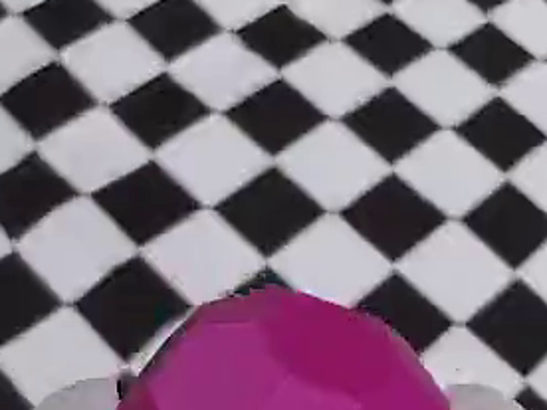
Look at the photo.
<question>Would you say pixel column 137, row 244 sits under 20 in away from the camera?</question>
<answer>Yep</answer>
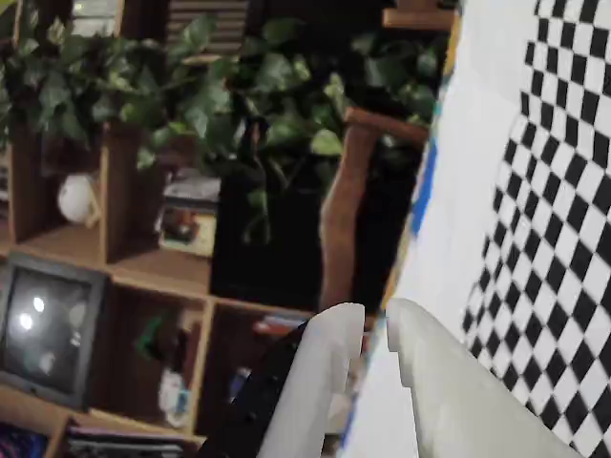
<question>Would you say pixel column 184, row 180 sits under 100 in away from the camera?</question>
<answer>Yep</answer>
